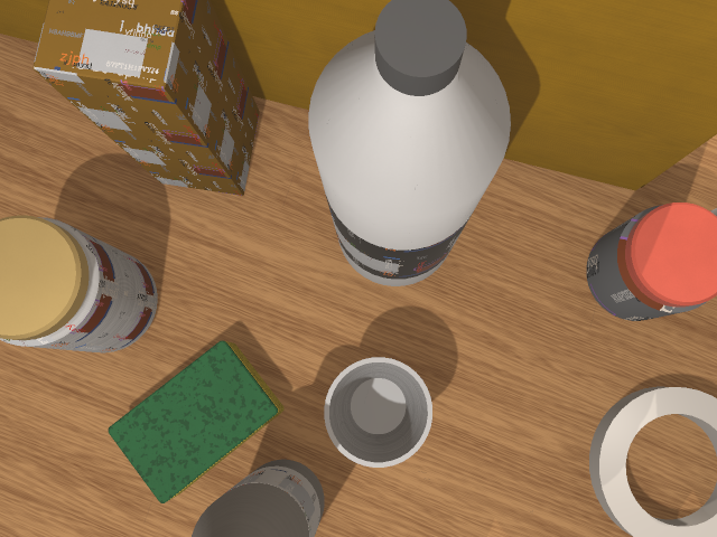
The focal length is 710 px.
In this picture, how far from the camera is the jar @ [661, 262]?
43.5 cm.
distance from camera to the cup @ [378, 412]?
51.5 cm.
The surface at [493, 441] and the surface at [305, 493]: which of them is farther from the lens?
The surface at [493, 441].
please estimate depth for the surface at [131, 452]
48.2 cm.
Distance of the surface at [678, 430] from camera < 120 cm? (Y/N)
Y.
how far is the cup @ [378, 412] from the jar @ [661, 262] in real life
22.0 cm.
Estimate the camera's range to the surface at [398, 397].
51.7 cm.
